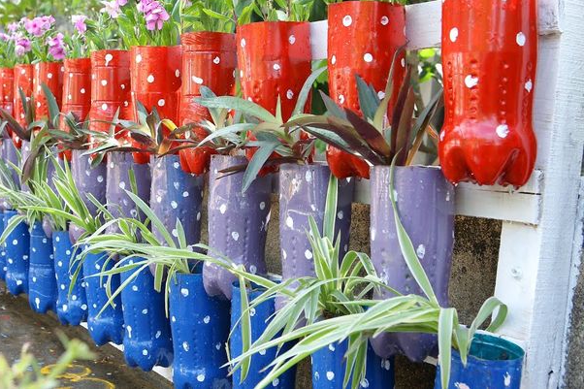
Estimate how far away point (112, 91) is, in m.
2.182
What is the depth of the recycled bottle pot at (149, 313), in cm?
190.2
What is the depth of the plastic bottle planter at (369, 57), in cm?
138.7
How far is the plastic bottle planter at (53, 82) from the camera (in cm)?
264.1
